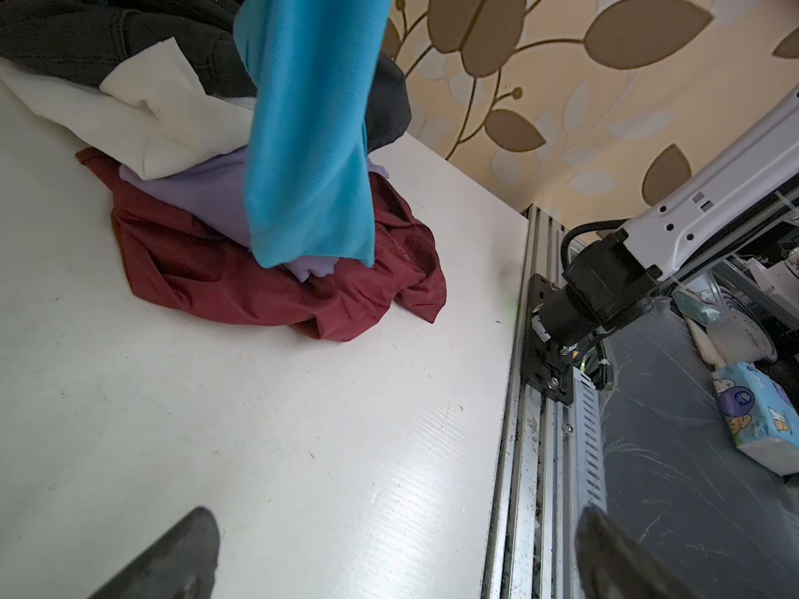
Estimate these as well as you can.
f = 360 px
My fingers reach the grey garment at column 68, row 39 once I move 0.27 metres to the left, 0.15 metres up and 0.30 metres forward.
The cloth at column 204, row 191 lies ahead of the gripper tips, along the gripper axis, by 0.25 metres.
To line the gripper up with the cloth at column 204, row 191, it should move 0.16 metres to the left and 0.04 metres up.
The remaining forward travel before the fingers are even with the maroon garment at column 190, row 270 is 0.23 metres.
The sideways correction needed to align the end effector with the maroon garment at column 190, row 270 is 0.17 metres to the left.
